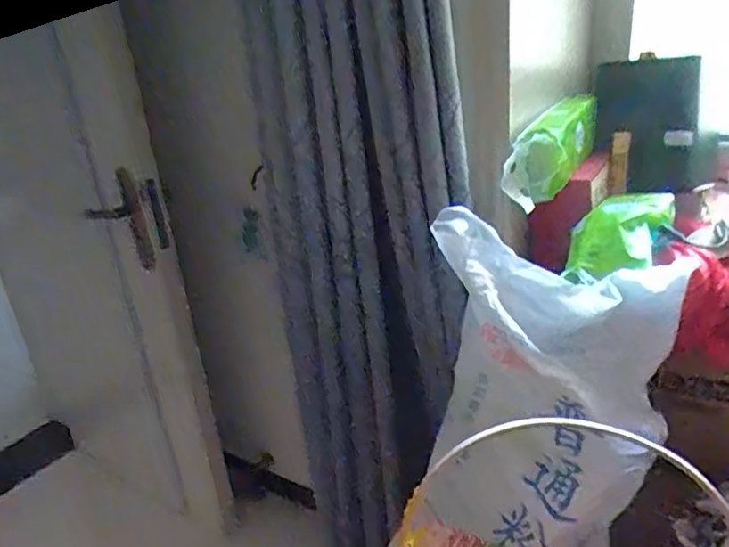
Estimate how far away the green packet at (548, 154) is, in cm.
108.4
